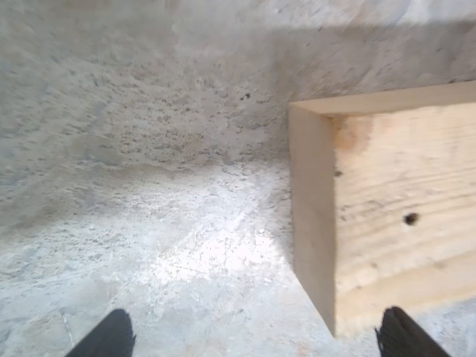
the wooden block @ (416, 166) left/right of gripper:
Right
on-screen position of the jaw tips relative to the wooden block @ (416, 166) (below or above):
Below
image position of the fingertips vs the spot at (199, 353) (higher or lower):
Higher
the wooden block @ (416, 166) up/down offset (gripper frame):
1.2in up
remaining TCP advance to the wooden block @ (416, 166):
1.2in
